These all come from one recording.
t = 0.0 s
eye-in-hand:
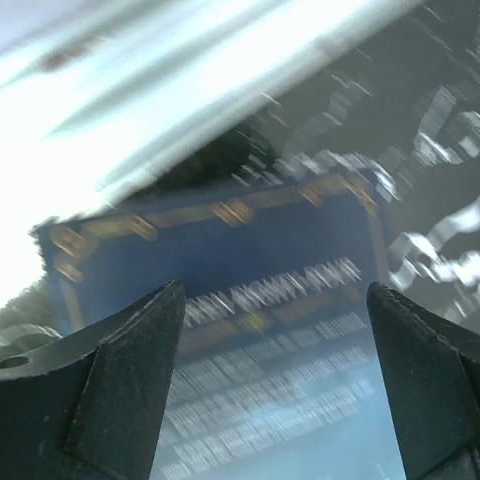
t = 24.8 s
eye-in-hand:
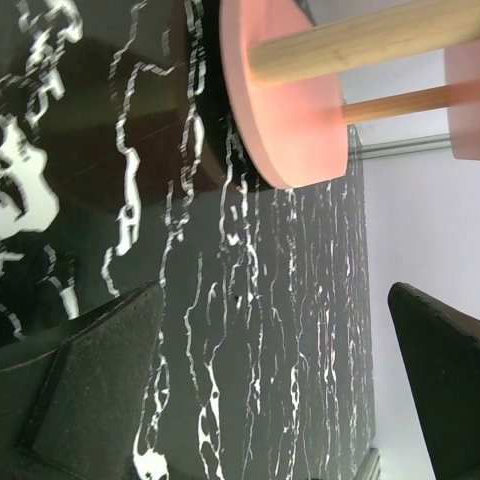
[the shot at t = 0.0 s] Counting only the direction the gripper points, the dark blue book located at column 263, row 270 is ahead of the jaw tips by 17 millimeters.
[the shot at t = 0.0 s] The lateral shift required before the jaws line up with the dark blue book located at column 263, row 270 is 7 millimeters to the left.
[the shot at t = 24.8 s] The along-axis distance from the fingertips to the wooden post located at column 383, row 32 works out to 161 millimeters.
